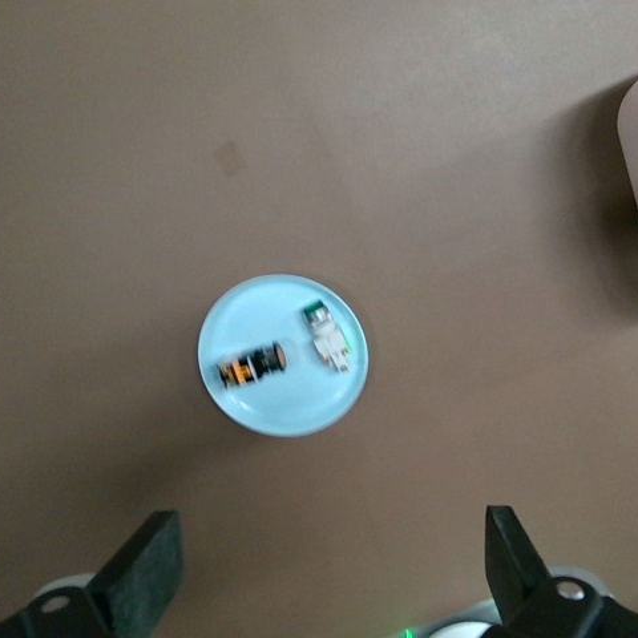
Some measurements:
Q1. How distant is the blue plate @ <302, 399> from the gripper fingertips? Answer in a sentence.
A1. I estimate 436 mm.

